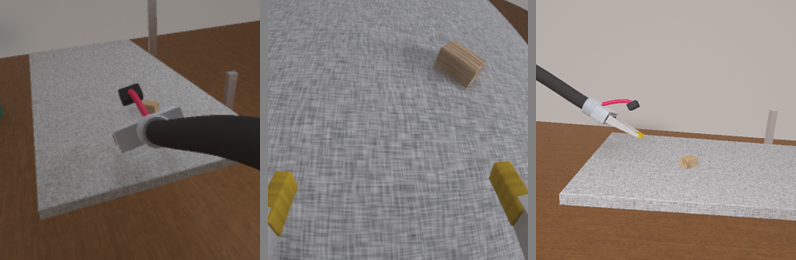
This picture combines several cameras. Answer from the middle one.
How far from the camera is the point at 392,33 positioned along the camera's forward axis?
0.269 meters

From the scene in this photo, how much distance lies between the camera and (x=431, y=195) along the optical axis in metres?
0.156

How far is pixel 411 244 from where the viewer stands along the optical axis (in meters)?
0.133

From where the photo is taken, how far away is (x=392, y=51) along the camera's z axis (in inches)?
9.63

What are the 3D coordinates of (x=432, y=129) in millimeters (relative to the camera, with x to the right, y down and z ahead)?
(32, -1, 191)

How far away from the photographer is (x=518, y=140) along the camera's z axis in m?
0.209

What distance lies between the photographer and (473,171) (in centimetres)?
17.6

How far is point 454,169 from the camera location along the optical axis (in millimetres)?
173

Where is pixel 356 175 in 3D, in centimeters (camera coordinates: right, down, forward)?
(-3.2, 3.4, 15.3)

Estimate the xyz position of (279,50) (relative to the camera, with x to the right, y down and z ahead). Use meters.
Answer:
(-0.143, -0.098, 0.212)

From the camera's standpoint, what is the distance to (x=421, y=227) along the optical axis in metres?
0.141

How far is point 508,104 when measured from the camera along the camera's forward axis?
0.782ft
